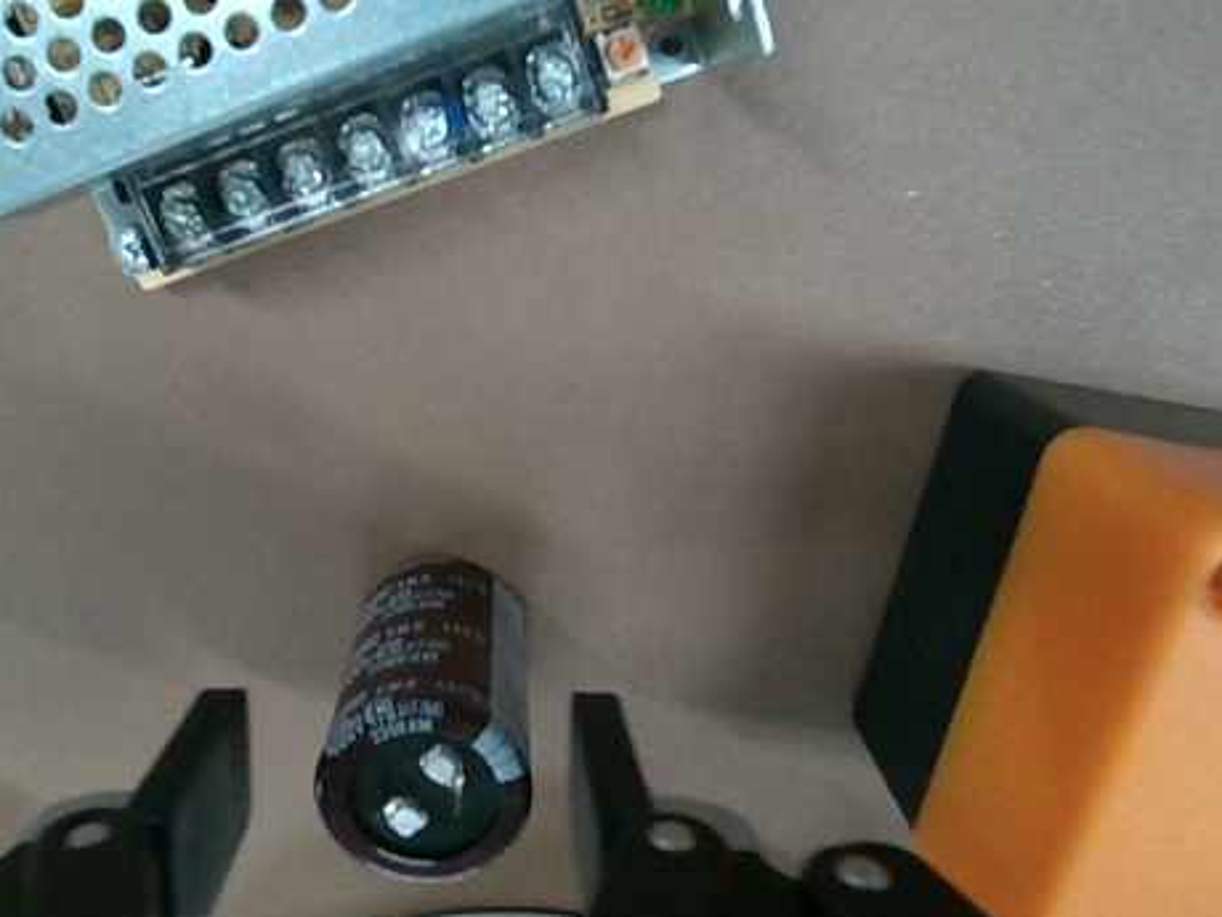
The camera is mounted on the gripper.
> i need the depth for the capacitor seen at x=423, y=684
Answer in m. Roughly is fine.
around 0.14 meters
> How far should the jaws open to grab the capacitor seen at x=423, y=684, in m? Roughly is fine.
around 0.03 meters
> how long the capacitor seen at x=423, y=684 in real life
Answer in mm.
around 51 millimeters
